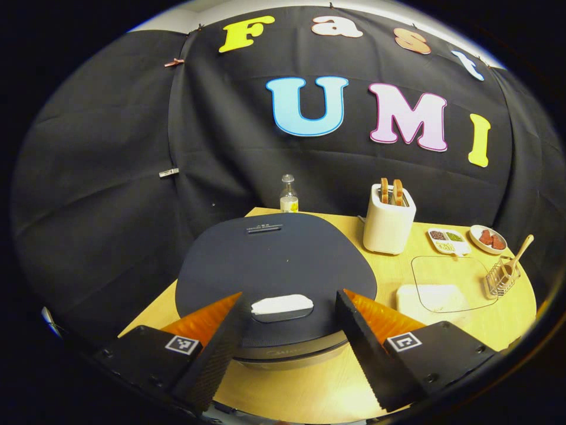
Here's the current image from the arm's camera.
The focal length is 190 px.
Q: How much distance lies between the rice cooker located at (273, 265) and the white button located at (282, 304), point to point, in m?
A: 0.055
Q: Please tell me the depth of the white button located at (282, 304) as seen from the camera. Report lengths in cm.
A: 13.9
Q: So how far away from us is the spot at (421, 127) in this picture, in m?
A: 0.537
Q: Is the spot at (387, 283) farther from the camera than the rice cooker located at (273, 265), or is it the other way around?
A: spot at (387, 283)
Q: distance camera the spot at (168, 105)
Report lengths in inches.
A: 26.0
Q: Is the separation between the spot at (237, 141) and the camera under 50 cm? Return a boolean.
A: false
